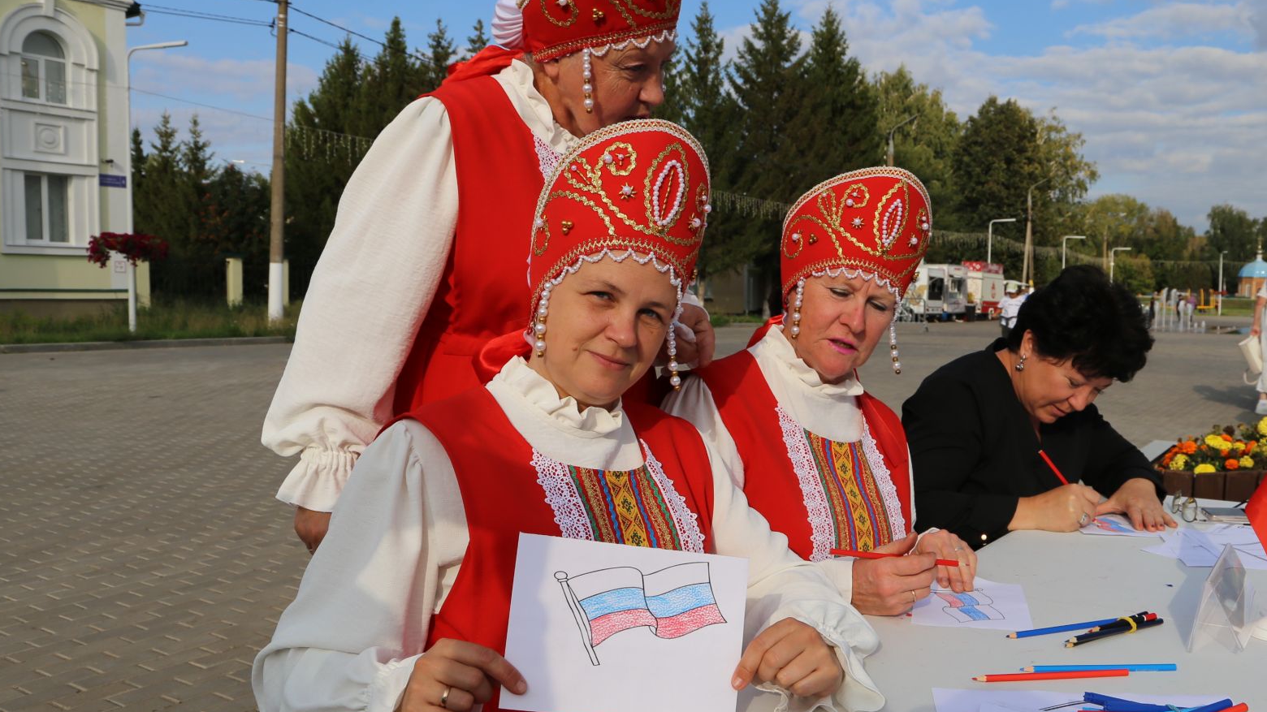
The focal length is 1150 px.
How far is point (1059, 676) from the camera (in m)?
2.156
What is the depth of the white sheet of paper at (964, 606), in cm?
262.5
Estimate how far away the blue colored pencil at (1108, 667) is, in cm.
227.0
